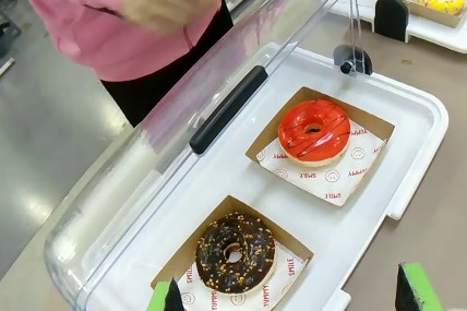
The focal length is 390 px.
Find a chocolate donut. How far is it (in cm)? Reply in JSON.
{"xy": [237, 234], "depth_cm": 43.0}
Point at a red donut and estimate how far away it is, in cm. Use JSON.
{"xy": [314, 130], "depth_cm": 49.4}
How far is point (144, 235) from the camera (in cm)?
49.3
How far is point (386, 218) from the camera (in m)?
0.449
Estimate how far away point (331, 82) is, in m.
0.563
